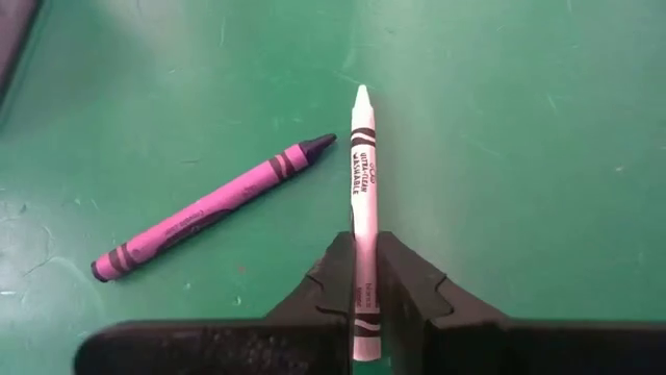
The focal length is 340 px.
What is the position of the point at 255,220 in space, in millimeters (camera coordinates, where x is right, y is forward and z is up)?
(-27, 113, -10)

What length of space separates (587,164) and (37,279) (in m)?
0.188

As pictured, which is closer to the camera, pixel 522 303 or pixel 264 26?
pixel 522 303

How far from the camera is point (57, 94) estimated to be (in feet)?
0.445

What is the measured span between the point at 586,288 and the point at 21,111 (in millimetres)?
213

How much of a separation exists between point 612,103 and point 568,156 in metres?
0.027

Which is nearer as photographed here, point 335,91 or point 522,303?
point 522,303

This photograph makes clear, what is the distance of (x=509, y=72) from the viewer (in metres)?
0.124

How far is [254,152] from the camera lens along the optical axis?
12.1cm

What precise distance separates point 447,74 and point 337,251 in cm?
8.1

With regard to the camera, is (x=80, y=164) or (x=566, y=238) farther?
(x=80, y=164)

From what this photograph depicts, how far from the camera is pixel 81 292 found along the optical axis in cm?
11.0

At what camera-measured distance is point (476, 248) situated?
0.106 m

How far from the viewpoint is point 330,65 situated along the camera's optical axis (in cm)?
13.0

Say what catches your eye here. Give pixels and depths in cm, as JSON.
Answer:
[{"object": "purple crayon", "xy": [208, 208], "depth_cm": 11.0}, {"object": "white-grey crayon", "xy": [362, 178], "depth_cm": 10.8}]

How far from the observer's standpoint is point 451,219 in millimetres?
109

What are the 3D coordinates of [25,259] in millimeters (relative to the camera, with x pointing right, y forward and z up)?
(-107, 115, -24)

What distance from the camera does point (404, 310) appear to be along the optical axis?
6.9 cm
